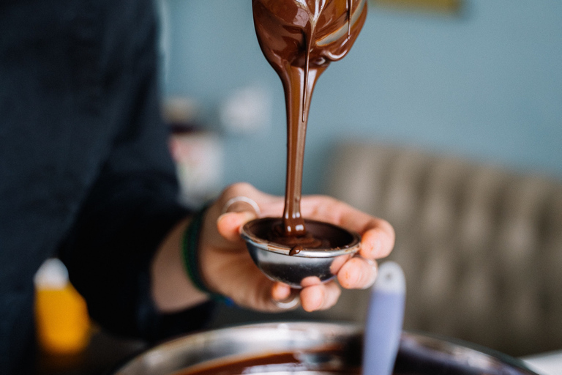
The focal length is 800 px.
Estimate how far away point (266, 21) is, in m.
0.400
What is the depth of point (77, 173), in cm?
55.4
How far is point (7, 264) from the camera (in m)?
0.524
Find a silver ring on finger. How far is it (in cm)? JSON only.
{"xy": [241, 200], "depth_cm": 46.4}
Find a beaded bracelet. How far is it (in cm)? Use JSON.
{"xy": [195, 256], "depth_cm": 50.2}
